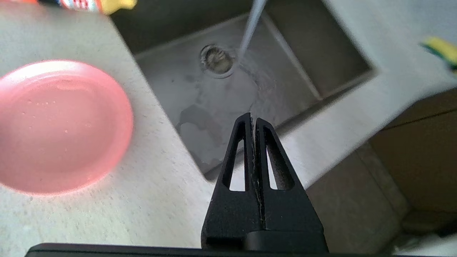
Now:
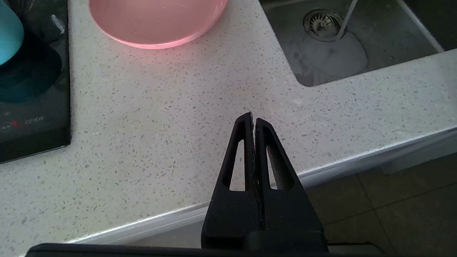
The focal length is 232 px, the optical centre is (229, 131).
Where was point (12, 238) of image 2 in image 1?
out of view
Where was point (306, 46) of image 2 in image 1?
[206, 86]
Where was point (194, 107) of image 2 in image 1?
[127, 230]
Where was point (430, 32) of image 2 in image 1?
[296, 63]
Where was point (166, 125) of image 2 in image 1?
hidden
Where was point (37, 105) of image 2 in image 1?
out of view
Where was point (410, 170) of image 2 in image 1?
hidden
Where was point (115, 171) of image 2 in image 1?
out of view
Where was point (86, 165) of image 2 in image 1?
out of view
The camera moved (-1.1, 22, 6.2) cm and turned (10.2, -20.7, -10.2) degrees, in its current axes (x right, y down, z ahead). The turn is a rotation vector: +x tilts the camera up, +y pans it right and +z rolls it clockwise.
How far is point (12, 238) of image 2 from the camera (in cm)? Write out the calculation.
Same point in image 1: out of view, so can't triangulate
Depth: about 23.7 cm
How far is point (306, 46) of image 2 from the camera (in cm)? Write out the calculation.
Same point in image 1: (206, 86)
Lens distortion: small
Corrected for the turn = (206, 86) rotated by (-10.2, 20.7, 10.2) degrees = (296, 131)
Parallax in y = 131 - 46 = 85 px
Pixels from centre = 131 - 131 = 0 px
Depth = (focal length * move down - pixels from centre * move ahead) / parallax = (232 * 22 - 0 * 6.2) / 85 = (5104 - 0) / 85 = 5104 / 85 = 60.0 cm
